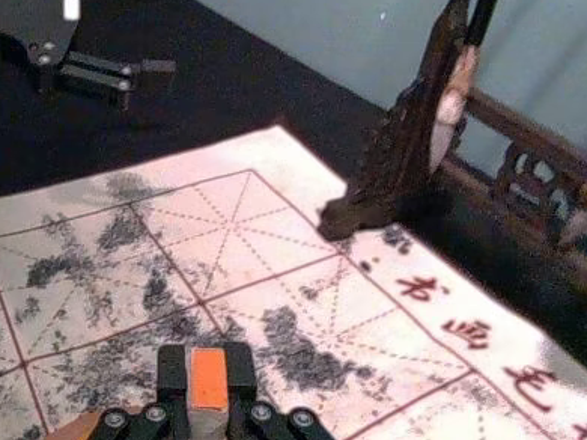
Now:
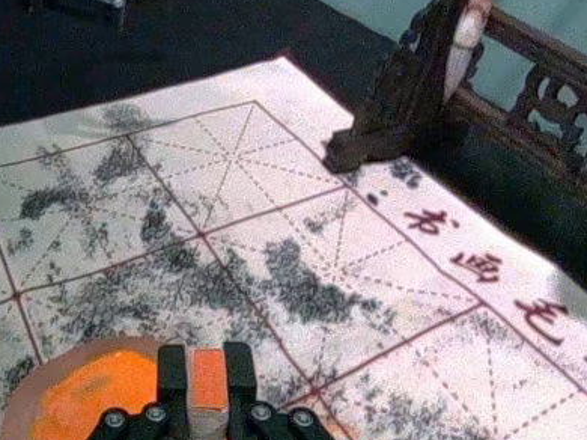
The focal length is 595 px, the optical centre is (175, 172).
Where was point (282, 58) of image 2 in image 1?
[277, 126]
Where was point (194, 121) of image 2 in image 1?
[194, 189]
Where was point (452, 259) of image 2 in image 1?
[443, 326]
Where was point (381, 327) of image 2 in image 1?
[376, 395]
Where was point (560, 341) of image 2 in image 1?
[549, 408]
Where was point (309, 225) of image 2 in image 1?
[305, 292]
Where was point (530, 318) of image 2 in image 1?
[520, 385]
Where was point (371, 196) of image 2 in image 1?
[363, 263]
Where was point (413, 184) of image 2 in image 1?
[404, 251]
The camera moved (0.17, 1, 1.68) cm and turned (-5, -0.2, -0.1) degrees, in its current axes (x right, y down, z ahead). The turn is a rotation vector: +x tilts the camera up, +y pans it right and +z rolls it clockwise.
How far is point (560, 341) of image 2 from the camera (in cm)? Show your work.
In image 1: (549, 408)
Lens distortion: small
Without the rotation = (549, 408) rotated by (5, 0.2, 0.1) degrees = (540, 351)
Parallax in x = 540 - 560 = -20 px
Pixels from centre = 540 - 175 = 365 px
Depth = (focal length * move right - pixels from centre * move ahead) / parallax = (595 * 0.17 - 365 * 1.68) / (-20) = (101.15 - 613.2) / (-20) = -512.05 / (-20) = 25.6 cm
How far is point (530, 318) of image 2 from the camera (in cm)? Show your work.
In image 1: (520, 385)
Lens distortion: small
Without the rotation = (520, 385) rotated by (5, 0.2, 0.1) degrees = (513, 329)
Parallax in x = 513 - 530 = -17 px
Pixels from centre = 513 - 175 = 338 px
Depth = (focal length * move right - pixels from centre * move ahead) / parallax = (595 * 0.17 - 338 * 1.68) / (-17) = (101.15 - 567.84) / (-17) = -466.69 / (-17) = 27.5 cm
